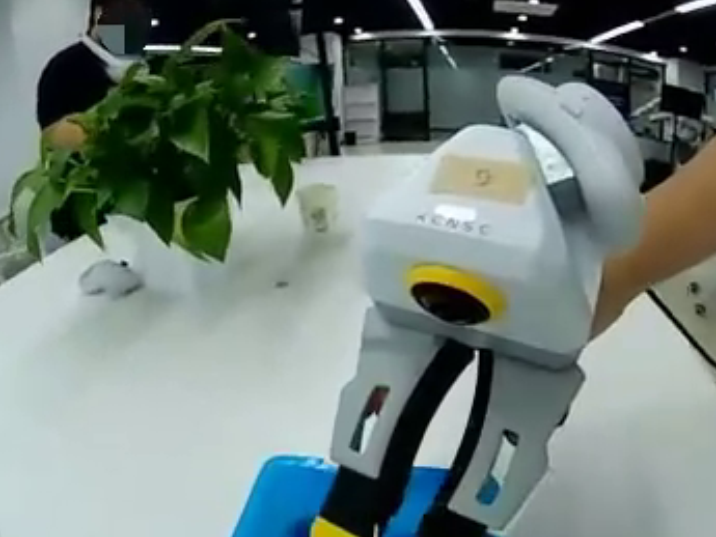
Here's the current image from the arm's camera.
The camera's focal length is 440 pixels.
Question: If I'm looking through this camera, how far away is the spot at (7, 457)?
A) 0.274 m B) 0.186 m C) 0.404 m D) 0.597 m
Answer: A) 0.274 m

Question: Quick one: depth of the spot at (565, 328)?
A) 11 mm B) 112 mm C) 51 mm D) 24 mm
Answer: B) 112 mm

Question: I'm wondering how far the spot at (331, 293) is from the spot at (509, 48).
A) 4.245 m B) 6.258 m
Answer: B) 6.258 m

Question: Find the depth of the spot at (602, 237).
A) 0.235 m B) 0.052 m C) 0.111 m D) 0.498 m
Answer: C) 0.111 m

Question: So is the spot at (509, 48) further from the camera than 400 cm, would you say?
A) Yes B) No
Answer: A) Yes

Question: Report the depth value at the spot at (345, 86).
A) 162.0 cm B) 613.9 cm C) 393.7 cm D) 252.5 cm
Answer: B) 613.9 cm

